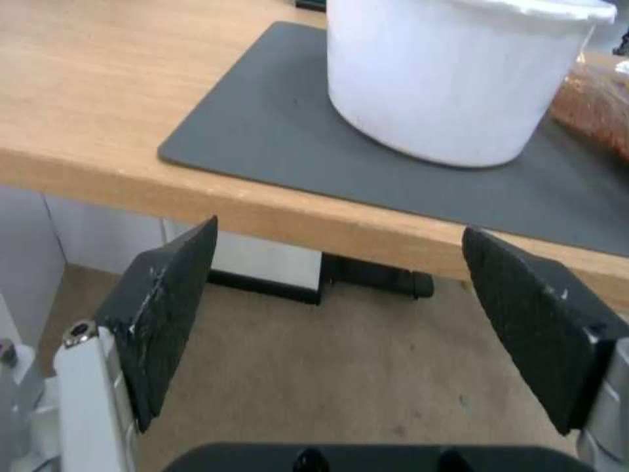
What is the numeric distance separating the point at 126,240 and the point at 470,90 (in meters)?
1.18

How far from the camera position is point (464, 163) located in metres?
0.26

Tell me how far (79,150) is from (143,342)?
0.22 m

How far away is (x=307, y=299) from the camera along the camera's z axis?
122.4cm

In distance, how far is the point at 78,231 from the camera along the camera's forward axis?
1118mm

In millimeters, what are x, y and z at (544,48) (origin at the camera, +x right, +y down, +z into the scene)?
(151, -93, 208)

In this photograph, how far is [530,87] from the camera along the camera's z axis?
0.23 m

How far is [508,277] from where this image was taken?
0.328 ft

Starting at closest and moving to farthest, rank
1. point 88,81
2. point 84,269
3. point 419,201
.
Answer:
1. point 419,201
2. point 88,81
3. point 84,269

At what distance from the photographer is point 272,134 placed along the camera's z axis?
27.6 centimetres

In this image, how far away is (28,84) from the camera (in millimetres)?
294

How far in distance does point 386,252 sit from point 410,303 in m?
1.12

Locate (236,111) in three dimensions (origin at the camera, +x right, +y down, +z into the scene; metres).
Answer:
(-0.071, -0.089, 0.298)

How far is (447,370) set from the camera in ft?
3.62

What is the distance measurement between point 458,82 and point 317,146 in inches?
4.40

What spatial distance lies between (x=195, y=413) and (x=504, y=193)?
955 millimetres

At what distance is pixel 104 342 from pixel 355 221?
0.550ft

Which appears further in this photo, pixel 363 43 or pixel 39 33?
pixel 39 33

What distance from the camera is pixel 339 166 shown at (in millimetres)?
252

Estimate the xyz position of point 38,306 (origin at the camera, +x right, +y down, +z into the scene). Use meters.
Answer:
(-0.879, 0.164, 1.011)

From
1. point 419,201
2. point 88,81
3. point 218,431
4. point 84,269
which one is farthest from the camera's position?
point 84,269

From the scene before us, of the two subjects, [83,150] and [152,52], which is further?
[152,52]

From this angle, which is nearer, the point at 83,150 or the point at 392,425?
the point at 83,150
